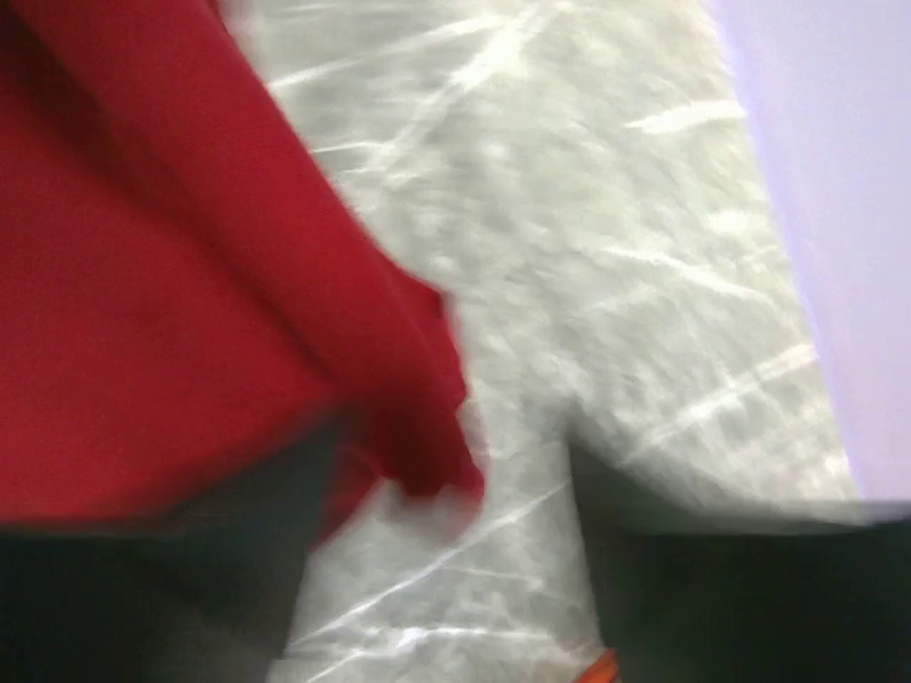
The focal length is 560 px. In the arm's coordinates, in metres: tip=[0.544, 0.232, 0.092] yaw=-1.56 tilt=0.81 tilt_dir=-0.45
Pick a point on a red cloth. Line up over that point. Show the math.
Red cloth: pixel (197, 299)
Going straight down, the gripper lands at: (385, 365)
Gap right in the picture ≈ -0.060 m
Gap up in the picture ≈ 0.026 m
Picture right, in the arm's axes = (cos(yaw), sin(yaw)) = (cos(-1.56), sin(-1.56)) = (0.011, -1.000)
Picture up, in the arm's axes = (-sin(yaw), cos(yaw)) = (1.000, 0.011)
Move = gap right × picture right + gap up × picture up = -0.060 × (0.011, -1.000) + 0.026 × (1.000, 0.011) = (0.025, 0.060) m
Target = tip + move = (0.544, 0.232) + (0.025, 0.060) = (0.569, 0.292) m
Distance to move = √(0.025² + 0.060²) = 0.065 m
Lined up to begin with (within 0.02 m)? 0.065 ≥ 0.02, so no
